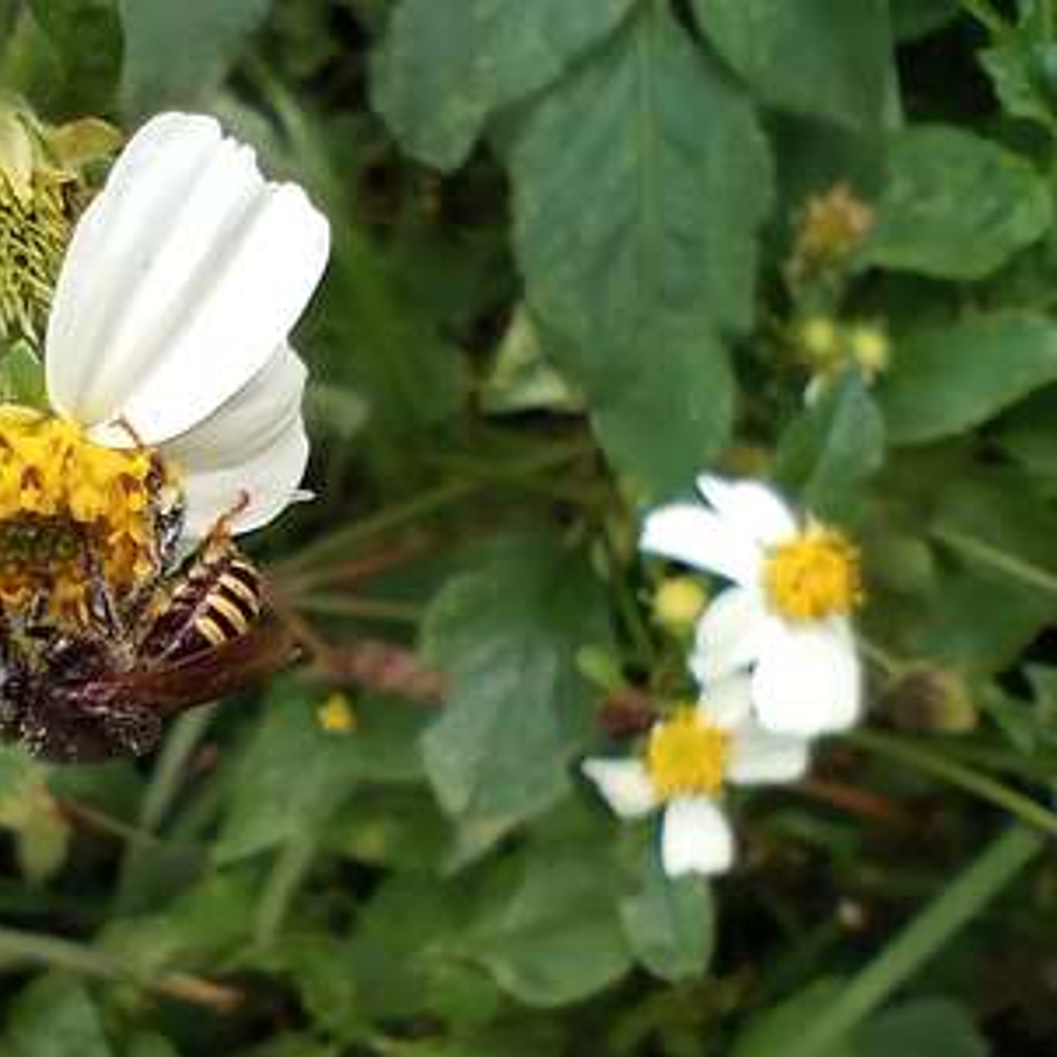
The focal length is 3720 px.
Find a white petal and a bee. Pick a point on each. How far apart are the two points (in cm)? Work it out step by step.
White petal: at (180, 281), depth ≈ 13.7 cm
Bee: at (131, 659), depth ≈ 14.3 cm
Gap across the image ≈ 1.4 cm
Depth gap = 14.3 - 13.7 = 0.6 cm
Straight-line distance = √(gap across the image² + depth gap²) = √(1.4² + 0.6²) = 1.5 cm
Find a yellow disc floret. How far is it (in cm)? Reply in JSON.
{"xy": [29, 516], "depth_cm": 13.8}
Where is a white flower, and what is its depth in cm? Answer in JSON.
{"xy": [106, 362], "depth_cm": 13.8}
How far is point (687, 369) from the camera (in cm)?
17.3
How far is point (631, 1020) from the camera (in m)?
0.19
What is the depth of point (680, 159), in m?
0.17
